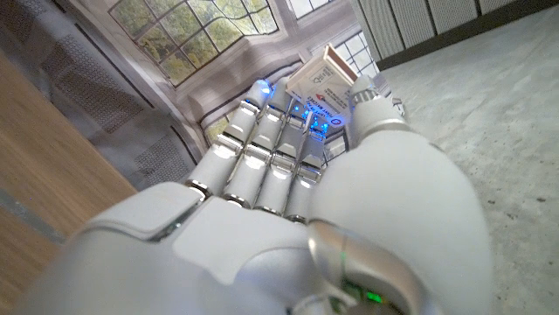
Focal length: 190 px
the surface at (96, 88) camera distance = 42.8 cm
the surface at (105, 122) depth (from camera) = 45.9 cm
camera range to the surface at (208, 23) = 42.8 cm
